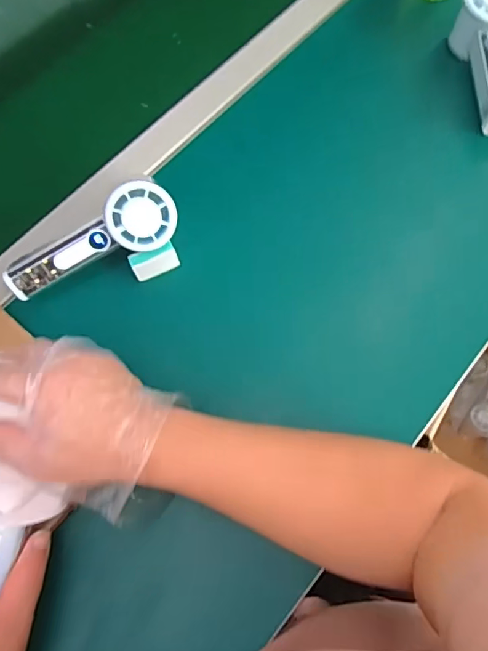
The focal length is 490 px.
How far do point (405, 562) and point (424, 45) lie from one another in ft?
1.790

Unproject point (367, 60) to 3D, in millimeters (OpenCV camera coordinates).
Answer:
(145, -309, 556)

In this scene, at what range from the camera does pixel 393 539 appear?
29.3cm

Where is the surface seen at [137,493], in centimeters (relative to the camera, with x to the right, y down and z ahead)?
(-7.7, 12.3, 36.1)

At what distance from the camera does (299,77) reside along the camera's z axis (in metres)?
0.550

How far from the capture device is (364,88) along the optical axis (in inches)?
21.89

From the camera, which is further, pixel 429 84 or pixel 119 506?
pixel 429 84

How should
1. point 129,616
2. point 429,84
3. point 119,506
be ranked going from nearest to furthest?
point 119,506
point 129,616
point 429,84

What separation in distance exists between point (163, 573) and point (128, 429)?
0.427ft

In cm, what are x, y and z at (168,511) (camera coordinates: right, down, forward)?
(-5.6, 14.2, 37.6)

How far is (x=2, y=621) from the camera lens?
1.026 ft

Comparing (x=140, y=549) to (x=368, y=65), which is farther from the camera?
(x=368, y=65)

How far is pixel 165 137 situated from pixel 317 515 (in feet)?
1.282

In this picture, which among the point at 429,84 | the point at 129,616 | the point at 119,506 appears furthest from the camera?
the point at 429,84

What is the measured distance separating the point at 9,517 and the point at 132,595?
0.351 ft

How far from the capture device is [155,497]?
1.213 feet

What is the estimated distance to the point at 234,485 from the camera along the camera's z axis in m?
0.334

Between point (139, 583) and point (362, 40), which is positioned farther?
point (362, 40)

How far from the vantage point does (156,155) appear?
49.7 cm

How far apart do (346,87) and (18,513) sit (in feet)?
1.743

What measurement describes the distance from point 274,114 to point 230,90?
0.177 ft

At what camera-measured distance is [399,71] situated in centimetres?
55.2

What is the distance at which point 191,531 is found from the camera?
1.229ft
